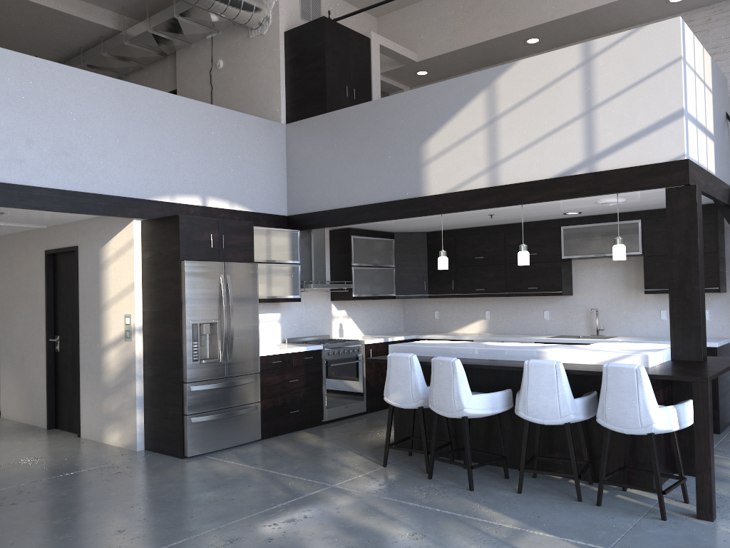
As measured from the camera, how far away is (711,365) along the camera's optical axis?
175 inches

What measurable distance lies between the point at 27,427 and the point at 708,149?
24.9ft

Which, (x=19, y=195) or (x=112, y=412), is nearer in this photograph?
(x=19, y=195)

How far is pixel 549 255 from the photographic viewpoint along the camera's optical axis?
7.57m

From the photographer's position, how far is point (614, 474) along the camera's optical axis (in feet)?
14.2

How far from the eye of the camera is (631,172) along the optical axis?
5.03m

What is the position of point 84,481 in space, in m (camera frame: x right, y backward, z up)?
(-2.22, -5.01, -1.56)

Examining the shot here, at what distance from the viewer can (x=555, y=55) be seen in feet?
17.9

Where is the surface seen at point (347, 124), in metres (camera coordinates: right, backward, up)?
(-0.19, -6.96, 1.75)

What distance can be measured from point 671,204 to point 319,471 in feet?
11.4

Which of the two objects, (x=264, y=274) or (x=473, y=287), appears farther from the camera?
(x=473, y=287)

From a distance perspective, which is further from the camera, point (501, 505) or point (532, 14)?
point (532, 14)

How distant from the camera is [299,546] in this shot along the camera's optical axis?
358cm

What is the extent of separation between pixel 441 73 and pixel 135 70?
4741mm

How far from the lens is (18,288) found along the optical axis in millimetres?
7637

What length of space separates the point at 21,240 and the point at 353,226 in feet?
13.1

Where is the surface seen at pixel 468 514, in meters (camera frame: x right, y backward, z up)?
(0.66, -4.06, -1.48)

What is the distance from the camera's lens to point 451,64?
879cm

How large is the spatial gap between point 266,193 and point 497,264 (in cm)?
301

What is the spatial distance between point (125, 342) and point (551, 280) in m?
4.81

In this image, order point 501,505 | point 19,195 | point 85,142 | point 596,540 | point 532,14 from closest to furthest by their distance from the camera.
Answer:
point 596,540 < point 501,505 < point 19,195 < point 85,142 < point 532,14

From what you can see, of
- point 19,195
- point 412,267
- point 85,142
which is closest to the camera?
point 19,195

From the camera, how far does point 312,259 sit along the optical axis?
7.47m
